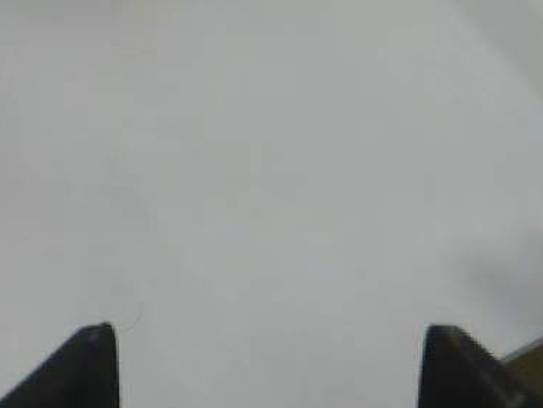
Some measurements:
Question: At what distance from the camera does the spot at column 95, row 144 appear?
Answer: 0.356 meters.

Question: Looking at this photo, what's the depth of the spot at column 122, row 174?
Answer: 0.346 meters.

Question: Measure the straight-line distance from the spot at column 436, row 228 to the spot at column 394, row 129.
Answer: 0.060 meters.

